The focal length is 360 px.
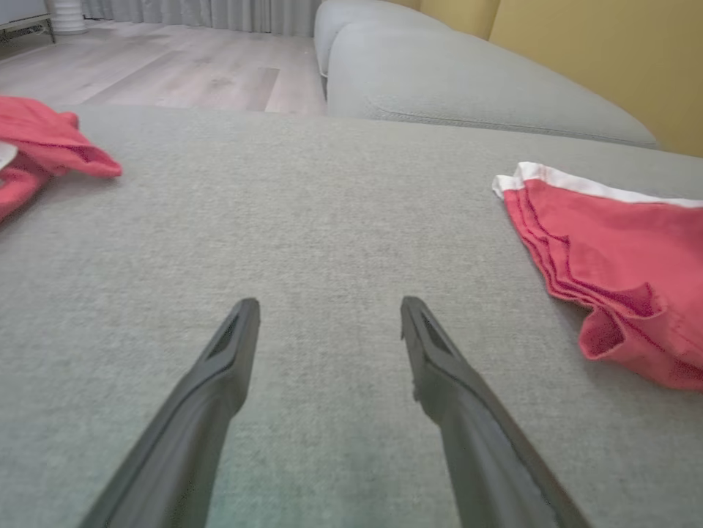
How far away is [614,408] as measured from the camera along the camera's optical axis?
14.4 cm

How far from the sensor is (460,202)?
239 mm

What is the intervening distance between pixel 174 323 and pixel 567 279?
182 mm

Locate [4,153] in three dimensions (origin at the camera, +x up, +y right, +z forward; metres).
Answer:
(0.063, -0.194, 0.184)

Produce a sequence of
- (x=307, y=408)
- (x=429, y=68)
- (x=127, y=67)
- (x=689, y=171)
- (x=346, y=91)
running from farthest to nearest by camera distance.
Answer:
(x=127, y=67), (x=346, y=91), (x=429, y=68), (x=689, y=171), (x=307, y=408)

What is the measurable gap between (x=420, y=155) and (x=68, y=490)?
29.2 cm

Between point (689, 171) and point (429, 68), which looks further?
point (429, 68)

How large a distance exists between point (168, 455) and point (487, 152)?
0.328 meters

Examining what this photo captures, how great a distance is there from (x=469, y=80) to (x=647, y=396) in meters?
0.642

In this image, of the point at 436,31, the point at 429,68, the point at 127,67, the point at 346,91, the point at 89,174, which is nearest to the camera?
the point at 89,174

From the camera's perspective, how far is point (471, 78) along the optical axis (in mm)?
666

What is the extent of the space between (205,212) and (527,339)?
179mm

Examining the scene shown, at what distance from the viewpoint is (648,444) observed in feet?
0.444

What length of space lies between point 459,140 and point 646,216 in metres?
0.170

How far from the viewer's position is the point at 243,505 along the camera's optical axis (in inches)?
4.10

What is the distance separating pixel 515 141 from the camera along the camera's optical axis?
36.3 cm

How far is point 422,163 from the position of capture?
28.2cm

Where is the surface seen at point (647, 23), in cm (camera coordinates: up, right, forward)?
(49.6, 61.0, 75.6)

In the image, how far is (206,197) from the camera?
0.703 feet

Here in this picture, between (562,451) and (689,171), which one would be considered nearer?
(562,451)

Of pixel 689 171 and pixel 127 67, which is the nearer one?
pixel 689 171

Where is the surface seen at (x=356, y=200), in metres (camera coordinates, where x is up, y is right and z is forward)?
(0.040, 0.003, 0.227)

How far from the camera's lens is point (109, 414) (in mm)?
116
